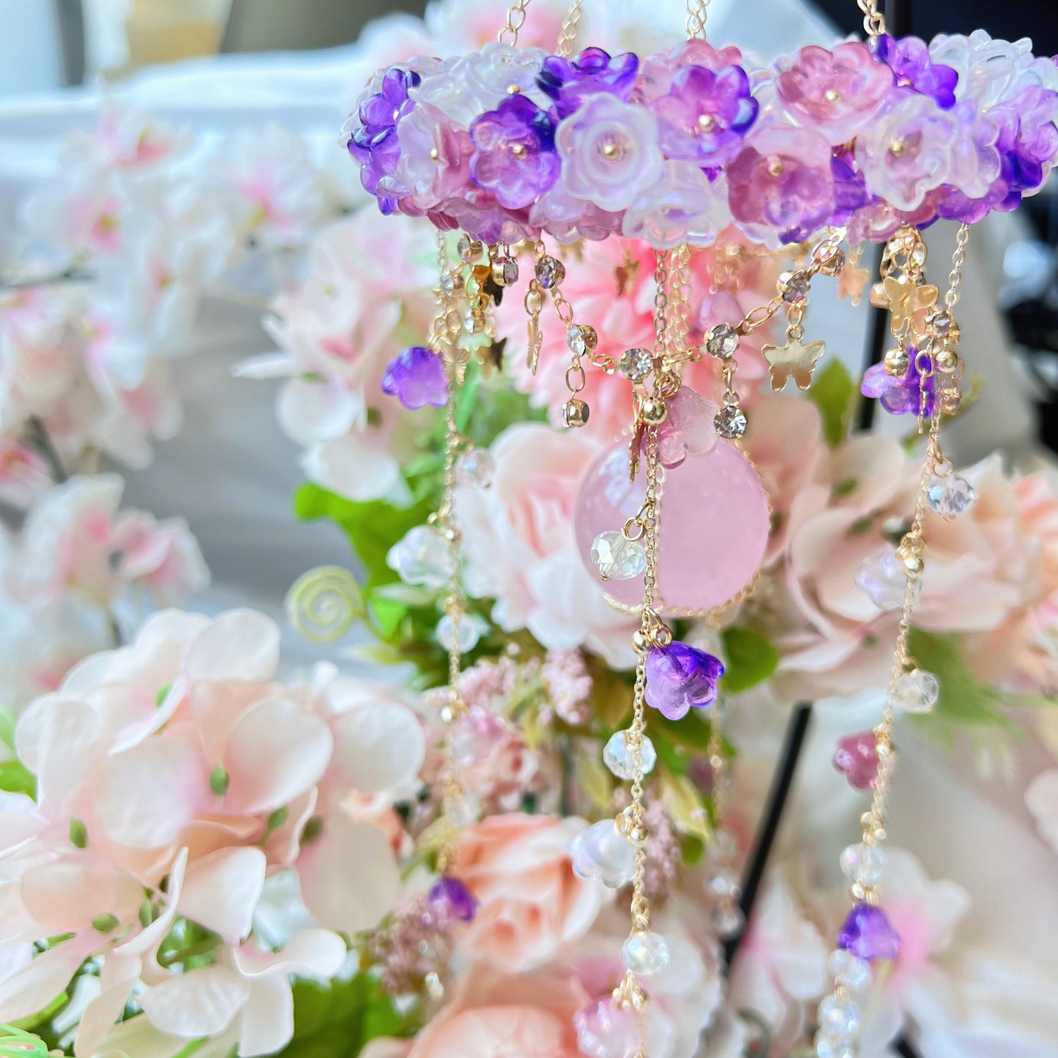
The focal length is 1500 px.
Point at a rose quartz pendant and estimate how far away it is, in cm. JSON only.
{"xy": [687, 525], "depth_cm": 27.2}
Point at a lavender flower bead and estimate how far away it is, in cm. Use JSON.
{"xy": [782, 183], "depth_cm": 21.2}
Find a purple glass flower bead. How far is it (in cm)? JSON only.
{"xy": [514, 152], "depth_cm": 21.5}
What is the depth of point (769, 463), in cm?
30.1
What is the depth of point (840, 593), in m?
0.30
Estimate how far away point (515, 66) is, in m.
0.22
